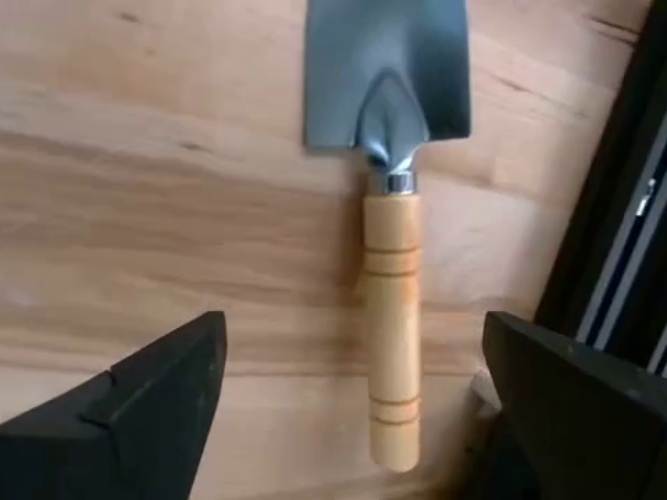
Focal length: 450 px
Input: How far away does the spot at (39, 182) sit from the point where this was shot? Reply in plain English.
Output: I'd estimate 4.1 inches.
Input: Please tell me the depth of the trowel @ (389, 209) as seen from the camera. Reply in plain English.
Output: It's 5.1 inches away.
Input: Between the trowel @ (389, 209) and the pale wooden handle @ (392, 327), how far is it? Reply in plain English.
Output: Roughly 1.4 inches.
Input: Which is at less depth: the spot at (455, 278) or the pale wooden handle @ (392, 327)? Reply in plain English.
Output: The pale wooden handle @ (392, 327), it seems.
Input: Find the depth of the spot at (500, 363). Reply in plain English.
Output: Looks like 3.9 inches.
